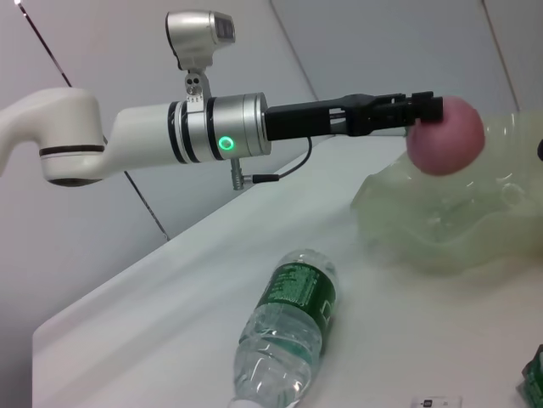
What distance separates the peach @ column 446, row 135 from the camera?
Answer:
~380 millimeters
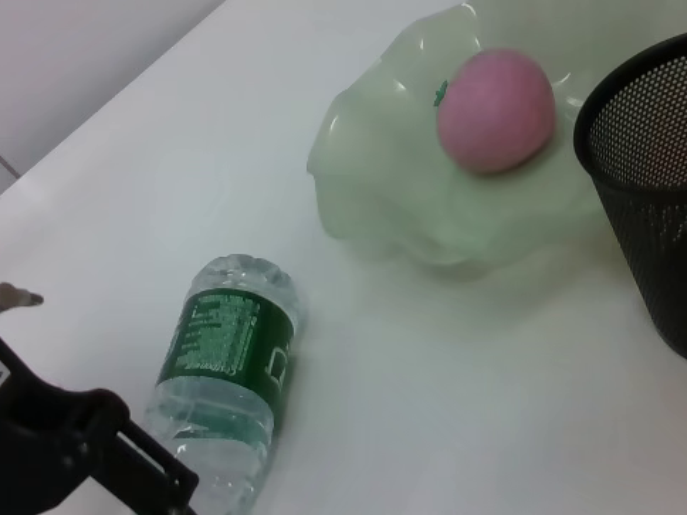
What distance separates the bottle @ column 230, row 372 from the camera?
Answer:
~403 millimeters
